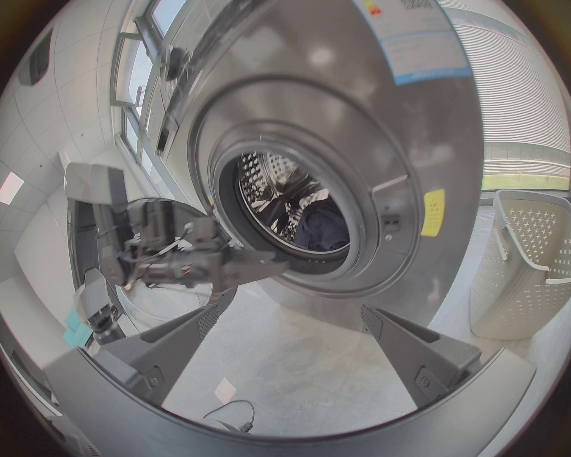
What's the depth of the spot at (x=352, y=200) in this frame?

170 mm.

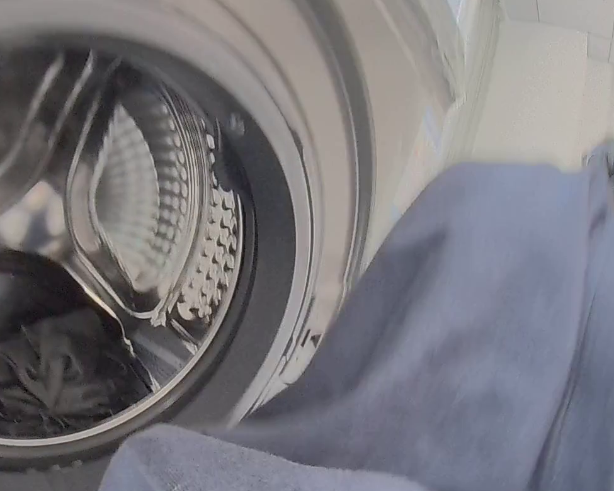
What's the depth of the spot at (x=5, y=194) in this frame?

267 mm.

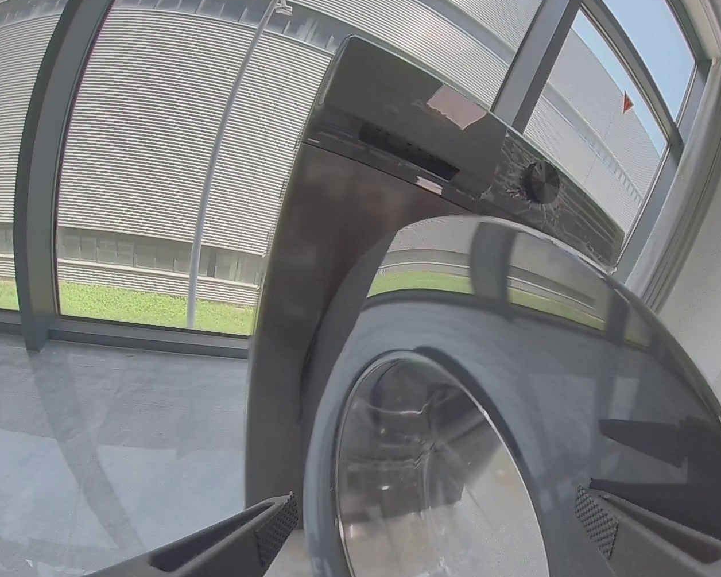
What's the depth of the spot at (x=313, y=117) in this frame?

283 mm.

